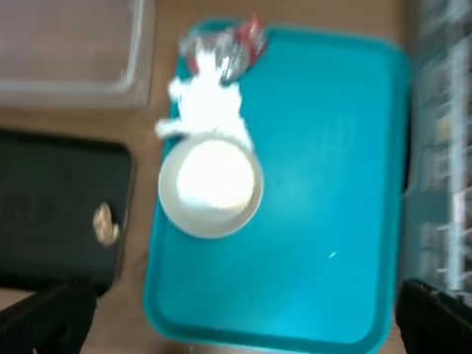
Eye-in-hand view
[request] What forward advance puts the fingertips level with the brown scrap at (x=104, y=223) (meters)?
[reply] The axial distance from the jaws to the brown scrap at (x=104, y=223) is 0.247 meters.
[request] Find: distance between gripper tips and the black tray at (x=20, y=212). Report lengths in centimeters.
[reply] The straight-line distance between the gripper tips and the black tray at (x=20, y=212) is 42.7 centimeters.
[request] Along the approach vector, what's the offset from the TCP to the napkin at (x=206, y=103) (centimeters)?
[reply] In the pointing direction, the distance still to close between the jaws and the napkin at (x=206, y=103) is 32.3 centimeters.
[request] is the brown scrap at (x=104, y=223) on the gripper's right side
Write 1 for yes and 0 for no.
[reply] 0
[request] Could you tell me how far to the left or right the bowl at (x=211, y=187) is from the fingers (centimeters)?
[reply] The lateral offset of the bowl at (x=211, y=187) from the gripper fingertips is 4.4 centimeters left.
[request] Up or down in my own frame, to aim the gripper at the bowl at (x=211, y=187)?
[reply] For pointing at the bowl at (x=211, y=187), the required vertical shift in the gripper frame is down.
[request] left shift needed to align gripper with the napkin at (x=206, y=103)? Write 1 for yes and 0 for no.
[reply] 1
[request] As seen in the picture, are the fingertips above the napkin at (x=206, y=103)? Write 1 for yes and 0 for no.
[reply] 0.
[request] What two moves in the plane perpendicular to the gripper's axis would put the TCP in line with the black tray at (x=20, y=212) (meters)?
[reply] Aligning the claw with the black tray at (x=20, y=212) in the gripper frame takes 0.292 meters left and 0.148 meters down.
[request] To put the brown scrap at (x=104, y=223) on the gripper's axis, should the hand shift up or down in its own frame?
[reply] For pointing at the brown scrap at (x=104, y=223), the required vertical shift in the end effector's frame is down.
